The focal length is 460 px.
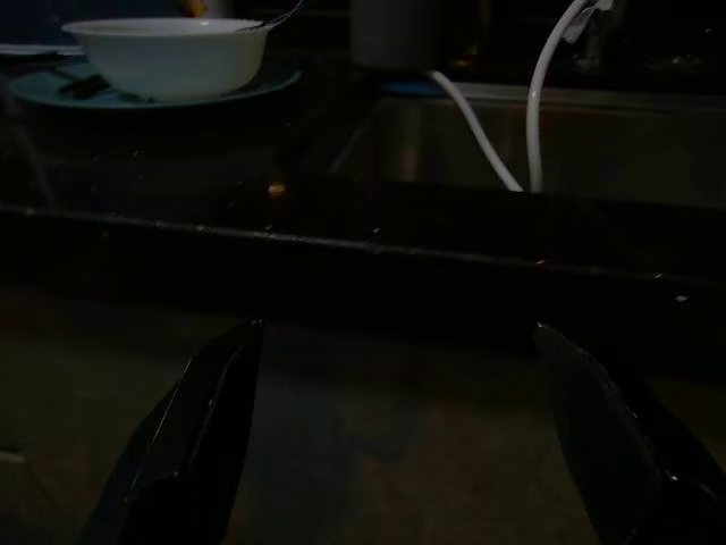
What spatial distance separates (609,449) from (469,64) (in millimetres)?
586

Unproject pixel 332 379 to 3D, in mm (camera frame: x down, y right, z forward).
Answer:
(61, -16, 243)

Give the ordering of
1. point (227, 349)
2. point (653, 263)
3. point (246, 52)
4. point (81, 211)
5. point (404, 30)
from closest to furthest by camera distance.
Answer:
point (227, 349), point (653, 263), point (81, 211), point (246, 52), point (404, 30)

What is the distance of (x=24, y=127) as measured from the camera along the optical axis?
28.5 cm

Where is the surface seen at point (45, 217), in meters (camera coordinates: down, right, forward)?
(-0.019, -0.130, 0.186)

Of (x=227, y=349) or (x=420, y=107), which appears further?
(x=420, y=107)

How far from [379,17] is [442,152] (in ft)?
0.56

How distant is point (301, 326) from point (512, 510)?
0.620ft

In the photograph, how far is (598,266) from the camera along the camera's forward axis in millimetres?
158

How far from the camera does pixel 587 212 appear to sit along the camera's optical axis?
200 mm

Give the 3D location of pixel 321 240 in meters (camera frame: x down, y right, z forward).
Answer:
(-0.009, -0.015, 0.170)

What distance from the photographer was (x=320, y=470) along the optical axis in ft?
0.95

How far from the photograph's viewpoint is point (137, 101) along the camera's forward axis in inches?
13.64

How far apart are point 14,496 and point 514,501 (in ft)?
1.31

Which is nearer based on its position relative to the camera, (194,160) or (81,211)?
(81,211)

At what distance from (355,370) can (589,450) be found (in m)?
0.16

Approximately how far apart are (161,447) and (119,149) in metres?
0.24

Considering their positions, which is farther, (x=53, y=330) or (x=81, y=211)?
(x=53, y=330)

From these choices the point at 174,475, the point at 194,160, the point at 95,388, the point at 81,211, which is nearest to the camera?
the point at 174,475

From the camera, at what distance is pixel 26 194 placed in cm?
20.1

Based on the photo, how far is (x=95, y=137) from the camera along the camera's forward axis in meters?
0.28

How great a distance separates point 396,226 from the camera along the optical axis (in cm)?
18.2

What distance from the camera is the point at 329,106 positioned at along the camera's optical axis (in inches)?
14.57
